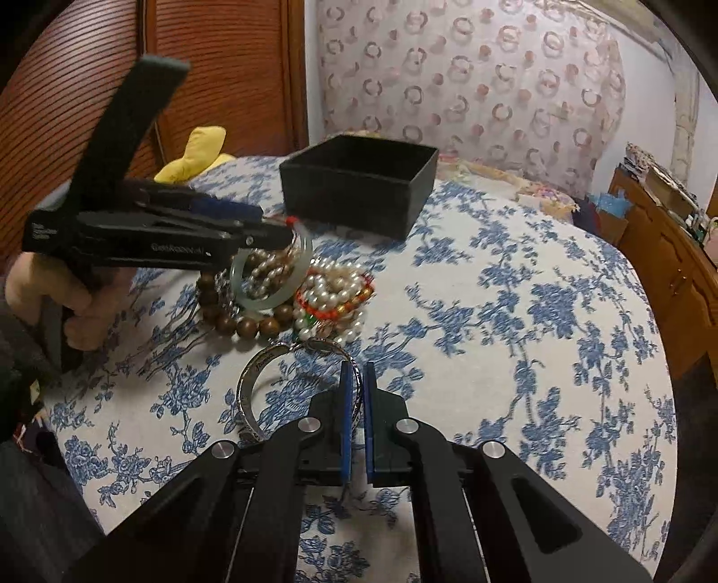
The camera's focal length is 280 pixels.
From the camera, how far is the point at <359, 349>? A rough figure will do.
Roughly 17cm.
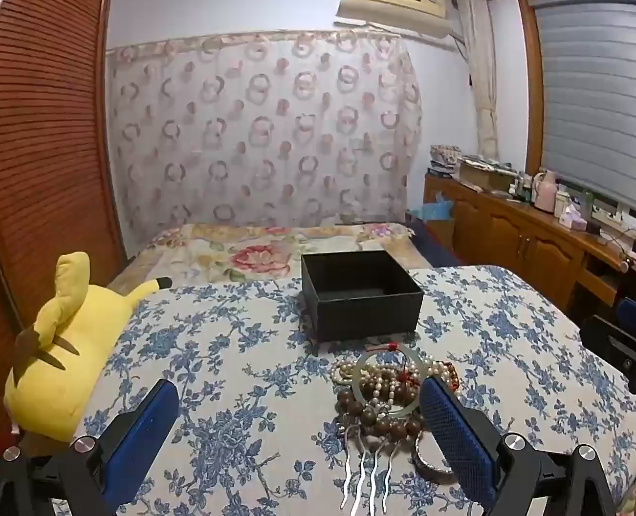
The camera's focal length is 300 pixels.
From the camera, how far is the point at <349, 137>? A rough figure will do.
Roughly 211cm.
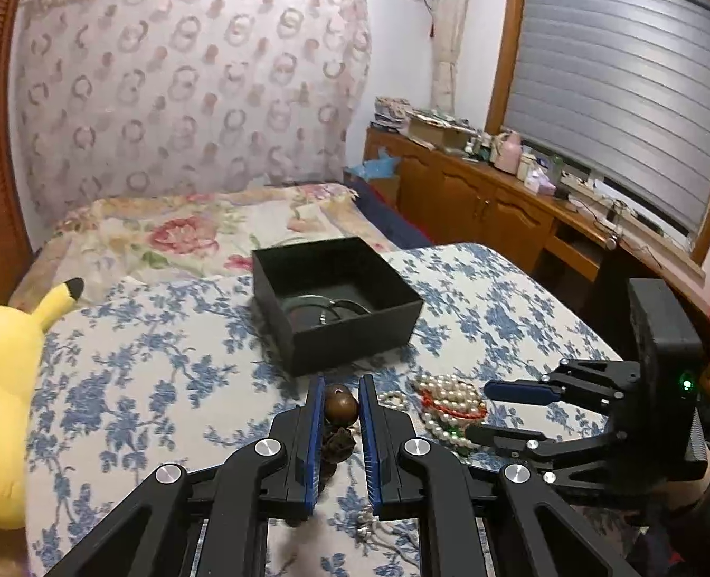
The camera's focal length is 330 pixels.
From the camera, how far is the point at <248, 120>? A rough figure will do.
Roughly 177cm.
